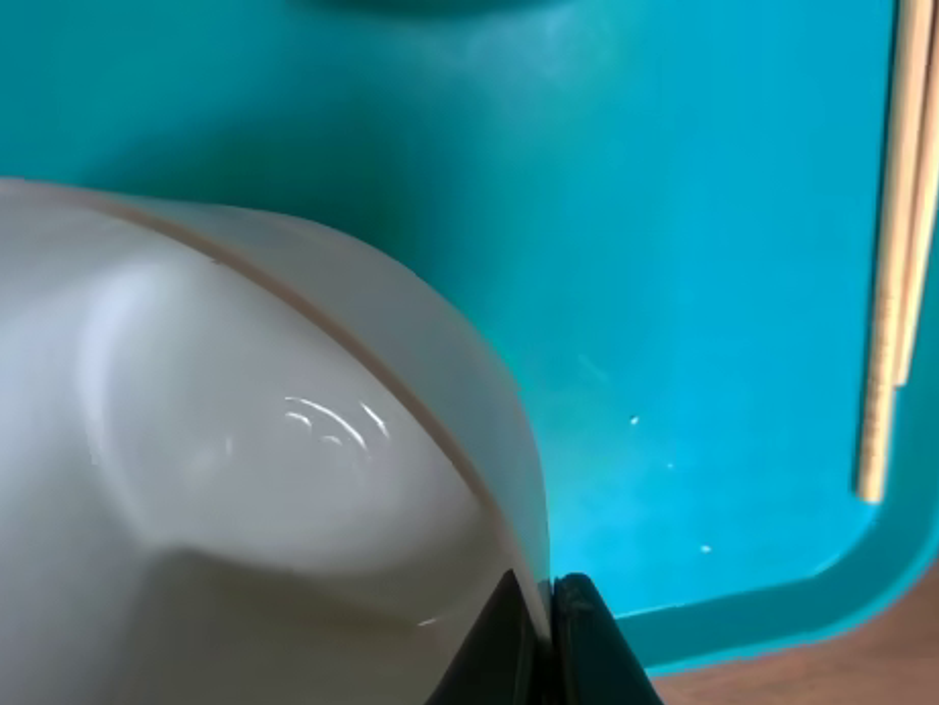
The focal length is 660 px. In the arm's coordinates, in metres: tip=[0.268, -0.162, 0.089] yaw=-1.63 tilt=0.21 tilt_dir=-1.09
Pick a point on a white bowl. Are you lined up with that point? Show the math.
White bowl: at (202, 449)
Going straight down, the gripper lands at: (484, 374)
Gap right in the picture ≈ -0.065 m
Gap up in the picture ≈ -0.003 m
Picture right, in the arm's axes = (cos(yaw), sin(yaw)) = (cos(-1.63), sin(-1.63)) = (-0.059, -0.998)
Picture up, in the arm's axes = (-sin(yaw), cos(yaw)) = (0.998, -0.059)
Move = gap right × picture right + gap up × picture up = -0.065 × (-0.059, -0.998) + (-0.003) × (0.998, -0.059) = (0.001, 0.065) m
Target = tip + move = (0.268, -0.162) + (0.001, 0.065) = (0.269, -0.097) m
Length of the move = √(0.001² + 0.065²) = 0.065 m
Lined up (within 0.02 m)? 0.065 ≥ 0.02, so no
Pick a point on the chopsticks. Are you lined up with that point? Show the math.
Chopsticks: at (907, 227)
Going straight down, the gripper lands at: (484, 374)
Gap right in the picture ≈ 0.119 m
Gap up in the picture ≈ 0.039 m
Picture right, in the arm's axes = (cos(yaw), sin(yaw)) = (cos(-1.63), sin(-1.63)) = (-0.059, -0.998)
Picture up, in the arm's axes = (-sin(yaw), cos(yaw)) = (0.998, -0.059)
Move = gap right × picture right + gap up × picture up = 0.119 × (-0.059, -0.998) + 0.039 × (0.998, -0.059) = (0.032, -0.121) m
Target = tip + move = (0.268, -0.162) + (0.032, -0.121) = (0.300, -0.283) m
Length of the move = √(0.032² + (-0.121)²) = 0.125 m
Lined up (within 0.02 m)? 0.125 ≥ 0.02, so no
